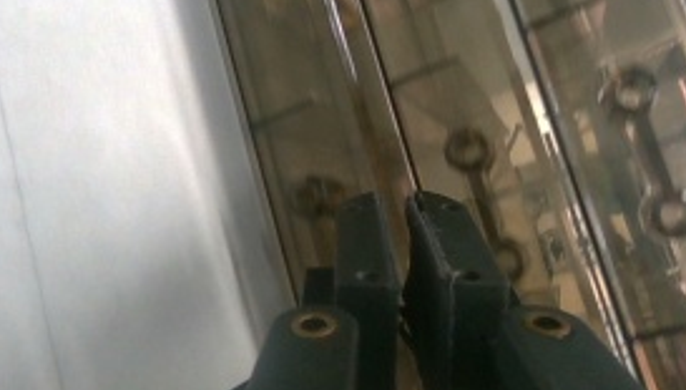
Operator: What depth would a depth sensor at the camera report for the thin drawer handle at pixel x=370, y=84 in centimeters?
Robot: Its depth is about 13.6cm.
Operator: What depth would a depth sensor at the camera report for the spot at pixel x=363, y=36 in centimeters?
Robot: Its depth is about 13.8cm.
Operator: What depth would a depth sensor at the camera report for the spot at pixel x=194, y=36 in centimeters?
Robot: Its depth is about 13.3cm.
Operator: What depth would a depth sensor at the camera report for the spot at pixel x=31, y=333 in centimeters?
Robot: Its depth is about 7.4cm.
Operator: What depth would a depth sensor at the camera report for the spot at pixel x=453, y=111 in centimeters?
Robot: Its depth is about 12.8cm.
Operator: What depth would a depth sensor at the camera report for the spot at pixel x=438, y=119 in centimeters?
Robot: Its depth is about 12.9cm.
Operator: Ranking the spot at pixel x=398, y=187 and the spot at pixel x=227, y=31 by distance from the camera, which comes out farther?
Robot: The spot at pixel x=227, y=31, by depth.
